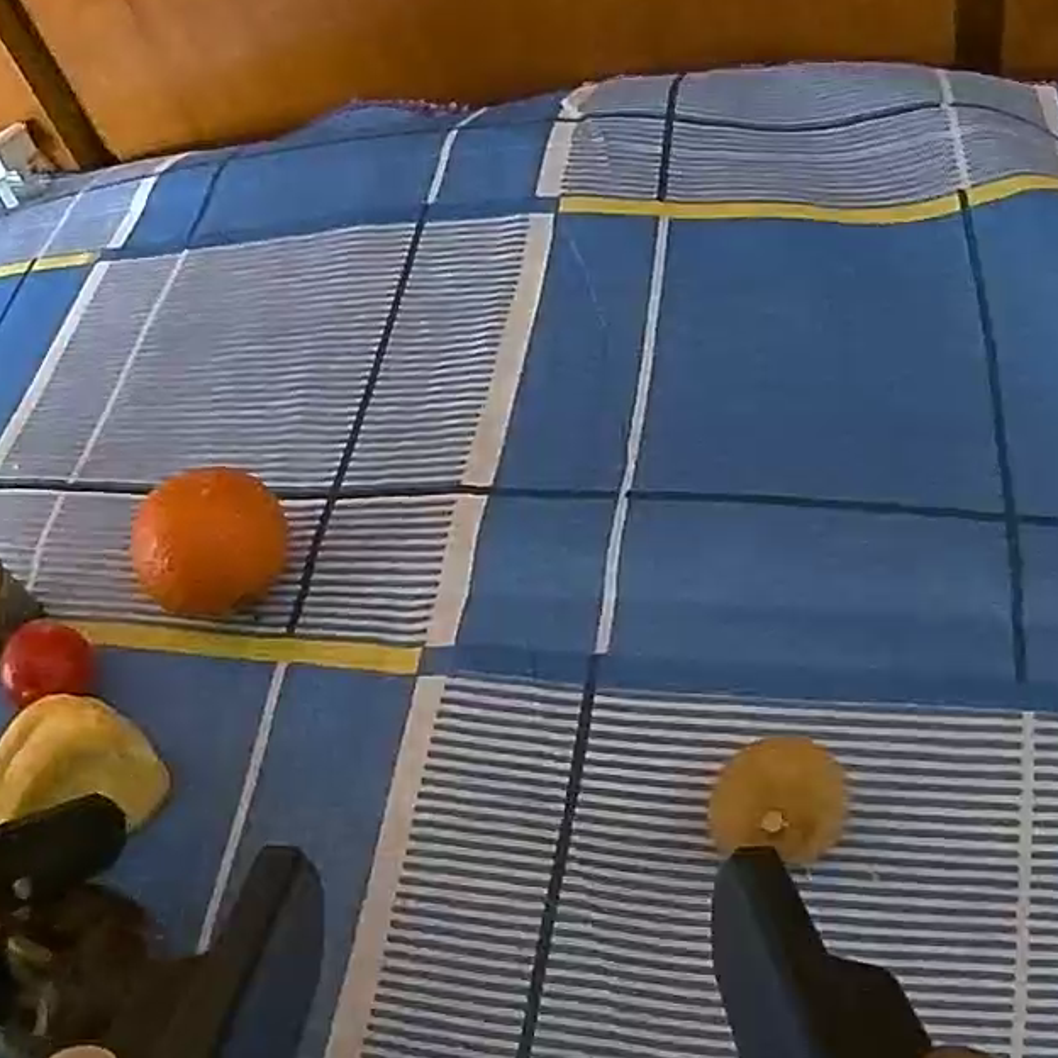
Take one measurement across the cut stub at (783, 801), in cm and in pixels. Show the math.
True size ≈ 2.6 cm
Endpoints: (709, 801), (846, 801)
Size in pixels = 846 - 709 = 137 px
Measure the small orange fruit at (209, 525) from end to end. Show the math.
True size ≈ 3.5 cm
Endpoints: (209, 468), (209, 616)
Size in pixels = 616 - 468 = 148 px
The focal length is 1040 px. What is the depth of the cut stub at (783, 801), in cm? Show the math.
Depth = focal length * true size / size in pixels = 1040 * 2.6 / 137 = 19.7 cm
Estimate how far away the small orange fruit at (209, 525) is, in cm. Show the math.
Depth = focal length * true size / size in pixels = 1040 * 3.5 / 148 = 24.6 cm
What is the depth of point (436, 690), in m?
0.232
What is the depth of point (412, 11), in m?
0.344
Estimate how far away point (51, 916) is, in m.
0.198
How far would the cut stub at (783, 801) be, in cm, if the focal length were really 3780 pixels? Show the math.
Depth = focal length * true size / size in pixels = 3780 * 2.6 / 137 = 71.7 cm
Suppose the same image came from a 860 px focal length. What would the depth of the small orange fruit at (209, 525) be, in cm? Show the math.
Depth = focal length * true size / size in pixels = 860 * 3.5 / 148 = 20.3 cm
